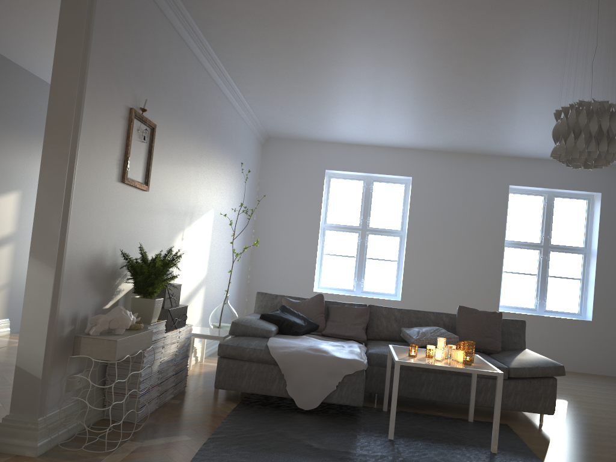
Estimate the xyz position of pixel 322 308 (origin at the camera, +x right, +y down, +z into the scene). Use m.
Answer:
(0.14, 0.64, 4.98)

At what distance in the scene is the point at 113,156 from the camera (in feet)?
10.3

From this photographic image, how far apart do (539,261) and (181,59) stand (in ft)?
18.3

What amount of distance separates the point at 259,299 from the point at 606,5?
3598 millimetres

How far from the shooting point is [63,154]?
2688 millimetres

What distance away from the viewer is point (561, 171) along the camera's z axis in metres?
7.20

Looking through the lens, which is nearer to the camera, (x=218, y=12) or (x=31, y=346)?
(x=31, y=346)

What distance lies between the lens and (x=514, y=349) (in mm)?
4873

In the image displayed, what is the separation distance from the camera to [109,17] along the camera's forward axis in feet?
9.65

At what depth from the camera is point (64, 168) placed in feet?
8.81

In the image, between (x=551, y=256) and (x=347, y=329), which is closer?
(x=347, y=329)

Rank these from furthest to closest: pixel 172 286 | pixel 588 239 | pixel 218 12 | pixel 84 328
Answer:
pixel 588 239 > pixel 218 12 > pixel 172 286 > pixel 84 328

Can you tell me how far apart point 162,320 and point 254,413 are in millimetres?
897

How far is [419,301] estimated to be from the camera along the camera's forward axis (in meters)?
7.27

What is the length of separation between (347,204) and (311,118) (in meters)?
1.70

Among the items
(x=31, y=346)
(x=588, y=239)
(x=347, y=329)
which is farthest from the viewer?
(x=588, y=239)

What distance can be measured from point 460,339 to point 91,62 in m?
3.67

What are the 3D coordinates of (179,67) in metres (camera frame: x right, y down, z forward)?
(-0.98, -1.31, 4.07)

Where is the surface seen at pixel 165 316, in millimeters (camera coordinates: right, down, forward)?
(-966, 521, 3622)

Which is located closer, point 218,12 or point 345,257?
point 218,12

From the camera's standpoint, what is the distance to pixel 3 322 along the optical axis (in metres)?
5.57

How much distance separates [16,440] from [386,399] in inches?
99.0

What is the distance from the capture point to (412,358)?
358cm
